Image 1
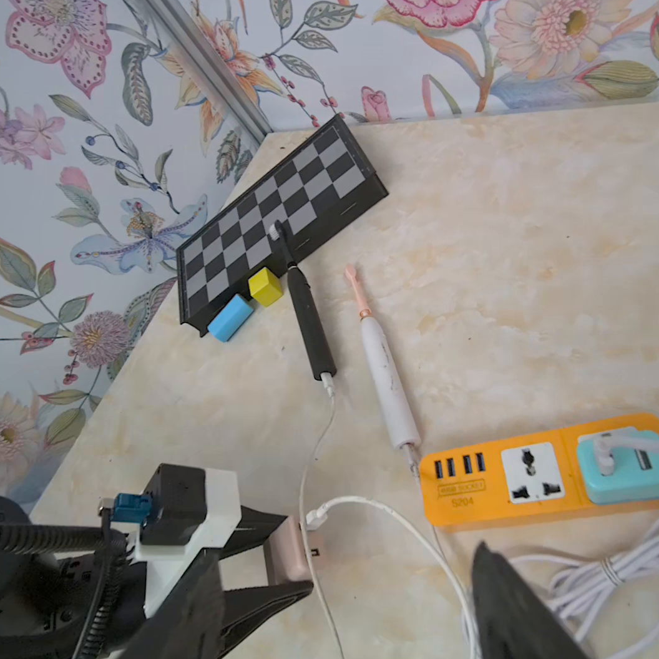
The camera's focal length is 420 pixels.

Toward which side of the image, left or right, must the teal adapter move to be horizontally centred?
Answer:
left
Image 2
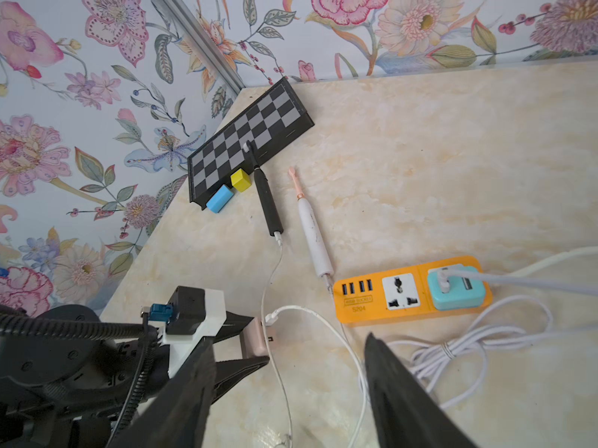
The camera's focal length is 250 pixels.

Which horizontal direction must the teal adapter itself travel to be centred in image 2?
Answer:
left
